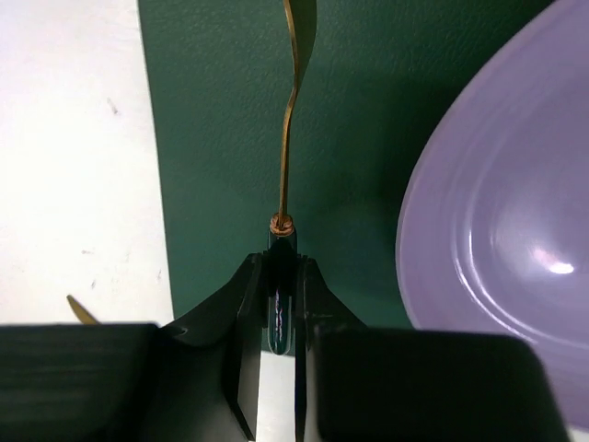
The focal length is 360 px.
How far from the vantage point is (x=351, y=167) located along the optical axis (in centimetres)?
15.3

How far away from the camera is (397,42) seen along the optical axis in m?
0.126

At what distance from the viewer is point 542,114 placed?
0.395 ft

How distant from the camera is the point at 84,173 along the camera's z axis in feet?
0.602

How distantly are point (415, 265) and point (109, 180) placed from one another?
0.503 feet

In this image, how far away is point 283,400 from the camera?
0.254 metres

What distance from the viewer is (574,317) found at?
0.161m

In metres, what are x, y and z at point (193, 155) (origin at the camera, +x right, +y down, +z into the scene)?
(-0.046, -0.032, 0.165)

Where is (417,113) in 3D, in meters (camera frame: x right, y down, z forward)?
(0.047, -0.042, 0.137)

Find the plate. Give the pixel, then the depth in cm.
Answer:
(506, 231), 14.6 cm

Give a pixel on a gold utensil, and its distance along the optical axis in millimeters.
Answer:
(287, 138), 133 millimeters

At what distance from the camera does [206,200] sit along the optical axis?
177 millimetres

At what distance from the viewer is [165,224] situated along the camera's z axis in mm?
190

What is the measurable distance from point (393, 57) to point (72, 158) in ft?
0.519

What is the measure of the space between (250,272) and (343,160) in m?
0.063

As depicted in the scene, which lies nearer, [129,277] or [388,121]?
[388,121]

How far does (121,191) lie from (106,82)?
2.12 inches

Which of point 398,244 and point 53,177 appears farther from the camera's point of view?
point 53,177

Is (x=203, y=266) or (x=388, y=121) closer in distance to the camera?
(x=388, y=121)
